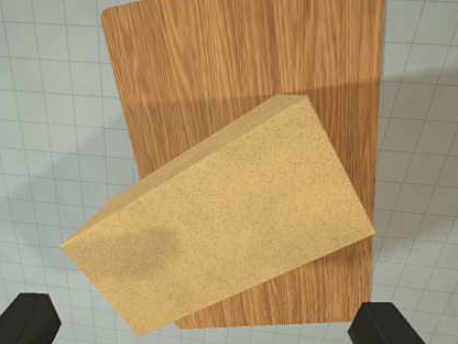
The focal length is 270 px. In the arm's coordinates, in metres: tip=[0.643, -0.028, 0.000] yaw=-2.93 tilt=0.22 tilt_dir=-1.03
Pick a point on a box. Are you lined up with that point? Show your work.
Box: pixel (222, 217)
Where the gripper would land: (212, 226)
Error right in the picture ≈ 0.005 m
Error up in the picture ≈ 0.006 m
Picture right, in the arm's axes = (cos(yaw), sin(yaw)) = (cos(-2.93), sin(-2.93)) = (-0.978, -0.210)
Picture up, in the arm's axes = (-sin(yaw), cos(yaw)) = (0.210, -0.978)
Move = error right × picture right + error up × picture up = 0.005 × (-0.978, -0.210) + 0.006 × (0.210, -0.978) = (-0.004, -0.007) m
Target = tip + move = (0.643, -0.028) + (-0.004, -0.007) = (0.639, -0.035) m
Length of the move = √((-0.004)² + (-0.007)²) = 0.008 m
Lined up (within 0.02 m)? 0.008 < 0.02, so yes
